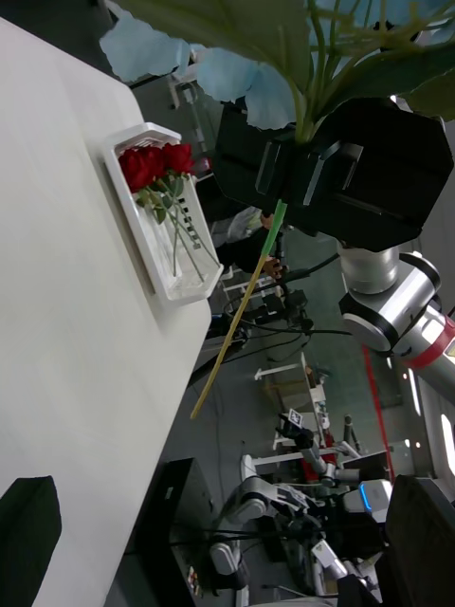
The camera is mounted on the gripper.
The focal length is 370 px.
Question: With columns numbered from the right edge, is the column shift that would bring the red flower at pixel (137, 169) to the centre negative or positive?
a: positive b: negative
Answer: b: negative

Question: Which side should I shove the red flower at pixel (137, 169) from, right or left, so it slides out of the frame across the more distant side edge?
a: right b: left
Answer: b: left

